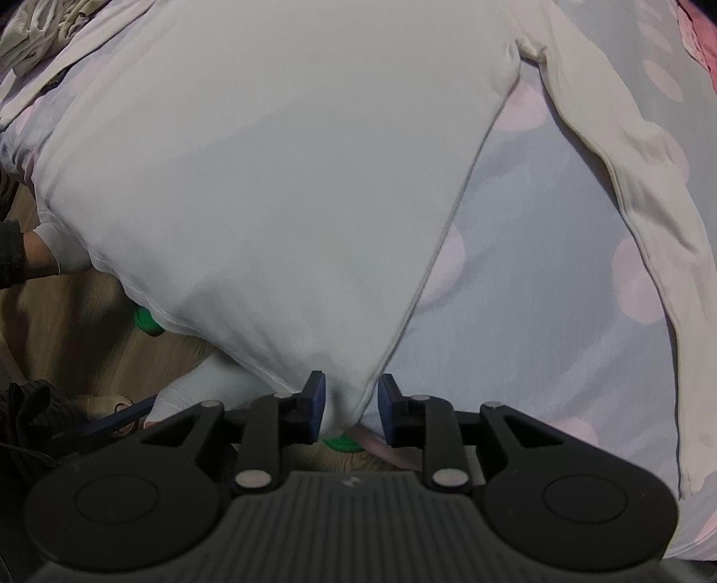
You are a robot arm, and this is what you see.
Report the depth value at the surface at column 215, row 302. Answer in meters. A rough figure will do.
0.20 m
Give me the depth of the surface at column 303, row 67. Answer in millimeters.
214 mm
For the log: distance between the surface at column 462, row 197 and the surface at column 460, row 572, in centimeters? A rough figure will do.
20 cm
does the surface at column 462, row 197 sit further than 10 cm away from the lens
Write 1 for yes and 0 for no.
1
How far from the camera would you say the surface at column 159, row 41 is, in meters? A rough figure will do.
0.24 m
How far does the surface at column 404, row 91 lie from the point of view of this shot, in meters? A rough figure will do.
0.20 m
